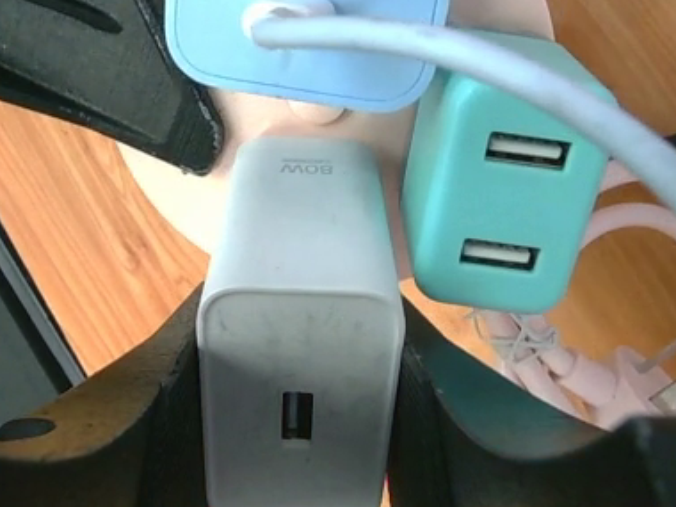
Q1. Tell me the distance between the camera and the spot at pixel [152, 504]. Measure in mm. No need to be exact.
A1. Approximately 77 mm

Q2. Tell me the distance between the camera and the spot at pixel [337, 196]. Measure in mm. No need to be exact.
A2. Approximately 125 mm

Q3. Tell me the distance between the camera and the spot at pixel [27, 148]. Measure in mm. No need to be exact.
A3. Approximately 331 mm

